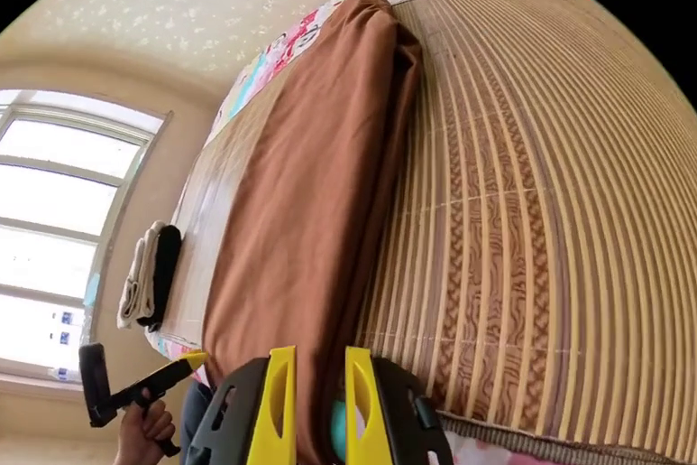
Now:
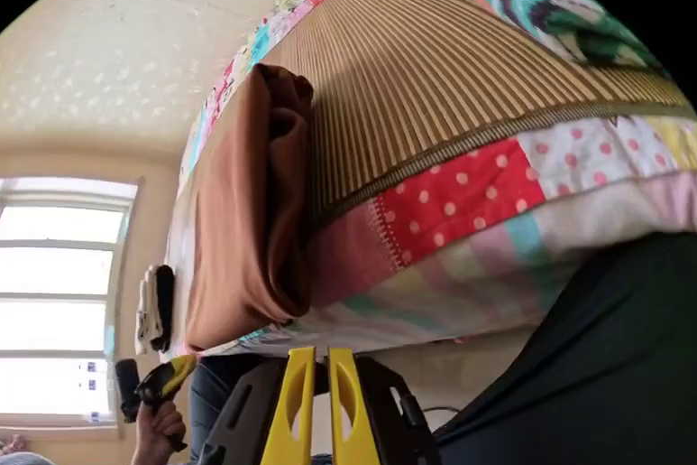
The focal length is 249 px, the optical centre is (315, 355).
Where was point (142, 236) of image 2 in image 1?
[153, 177]
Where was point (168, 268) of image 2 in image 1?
[175, 230]
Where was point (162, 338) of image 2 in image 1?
[151, 319]
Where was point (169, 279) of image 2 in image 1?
[175, 245]
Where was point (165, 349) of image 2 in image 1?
[153, 331]
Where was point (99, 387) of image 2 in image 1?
[72, 342]
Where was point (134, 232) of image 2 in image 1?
[146, 172]
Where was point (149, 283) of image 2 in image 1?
[148, 245]
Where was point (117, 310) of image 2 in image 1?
[107, 257]
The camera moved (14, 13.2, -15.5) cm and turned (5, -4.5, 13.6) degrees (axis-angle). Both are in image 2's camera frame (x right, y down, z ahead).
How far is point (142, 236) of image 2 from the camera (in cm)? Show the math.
Match in image 1: (153, 177)
Lens distortion: too large to triangulate
Depth by eye ≈ 141.4 cm
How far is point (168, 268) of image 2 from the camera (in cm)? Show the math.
Match in image 1: (175, 230)
Lens distortion: too large to triangulate
Depth by eye ≈ 90.6 cm
